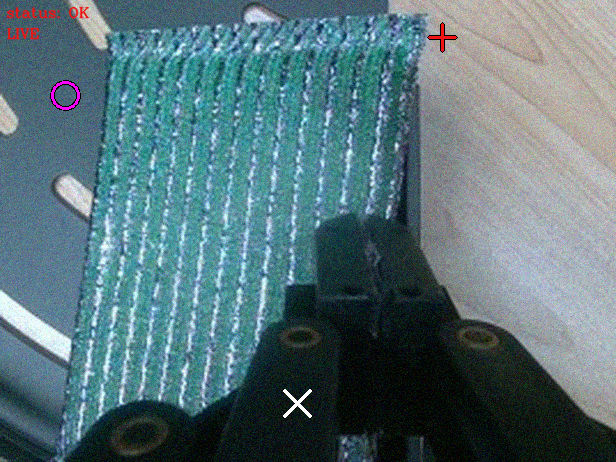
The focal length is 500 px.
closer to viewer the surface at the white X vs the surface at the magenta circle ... the surface at the white X
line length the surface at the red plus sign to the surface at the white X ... 14 cm
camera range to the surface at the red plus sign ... 16 cm
